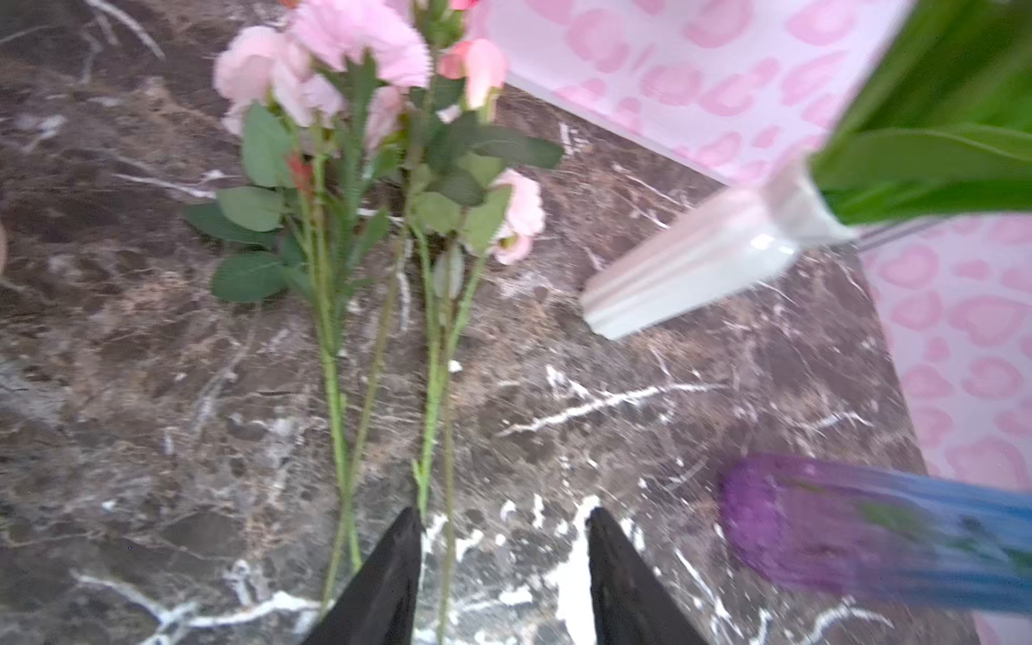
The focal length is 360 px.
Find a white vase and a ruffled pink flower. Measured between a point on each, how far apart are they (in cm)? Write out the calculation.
White vase: pixel (732, 243), depth ≈ 21.0 cm
Ruffled pink flower: pixel (342, 28), depth ≈ 18.7 cm
Offset in the image plane ≈ 23.9 cm
Depth offset = 21.0 - 18.7 = 2.3 cm
Straight-line distance = sqrt(offset in the image plane^2 + depth offset^2) = sqrt(23.9^2 + 2.3^2) = 24.0 cm
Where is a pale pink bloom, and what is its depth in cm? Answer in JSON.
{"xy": [474, 59], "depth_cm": 27.5}
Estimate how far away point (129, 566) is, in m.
0.173
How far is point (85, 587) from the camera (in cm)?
16.5
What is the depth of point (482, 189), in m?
0.258
